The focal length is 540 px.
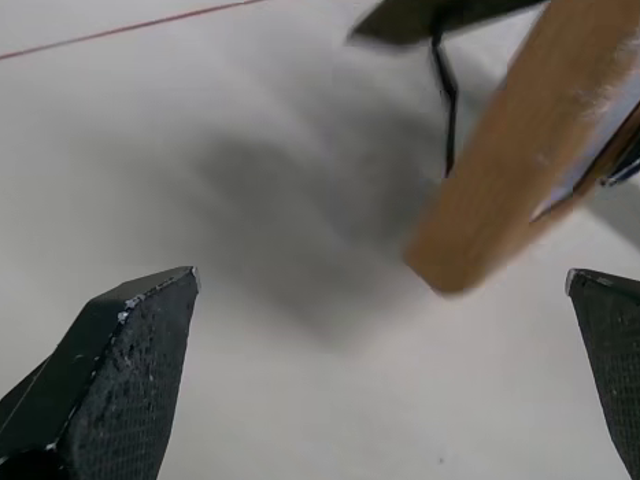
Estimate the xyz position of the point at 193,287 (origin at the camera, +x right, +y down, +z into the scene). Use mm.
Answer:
(-23, 9, 100)

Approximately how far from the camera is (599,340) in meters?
0.089

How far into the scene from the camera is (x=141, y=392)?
7.5 cm

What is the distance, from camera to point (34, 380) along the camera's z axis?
6.3 cm

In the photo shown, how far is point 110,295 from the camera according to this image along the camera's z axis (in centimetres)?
7.7

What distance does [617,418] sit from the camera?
83 mm

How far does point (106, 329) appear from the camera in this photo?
0.068m

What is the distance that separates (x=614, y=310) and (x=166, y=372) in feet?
0.235

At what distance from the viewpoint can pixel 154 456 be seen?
0.079 metres

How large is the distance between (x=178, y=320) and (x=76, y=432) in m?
0.033

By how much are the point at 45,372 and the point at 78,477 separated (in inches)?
0.51

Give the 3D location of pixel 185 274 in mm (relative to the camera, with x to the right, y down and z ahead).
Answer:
(-23, 6, 95)

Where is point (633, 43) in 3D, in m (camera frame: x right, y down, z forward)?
(0.063, -0.040, 0.107)

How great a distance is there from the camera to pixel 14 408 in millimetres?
61

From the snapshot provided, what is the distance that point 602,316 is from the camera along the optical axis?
0.089 meters
